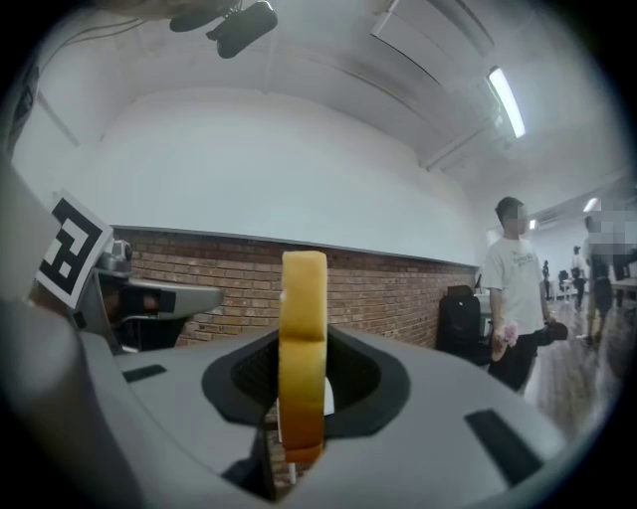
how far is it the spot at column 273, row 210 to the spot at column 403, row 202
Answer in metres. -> Roughly 1.261 m in a straight line.
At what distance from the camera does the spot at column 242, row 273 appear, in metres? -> That's 0.882 m.
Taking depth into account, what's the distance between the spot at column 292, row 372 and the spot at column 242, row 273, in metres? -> Around 0.917 m, point to point.
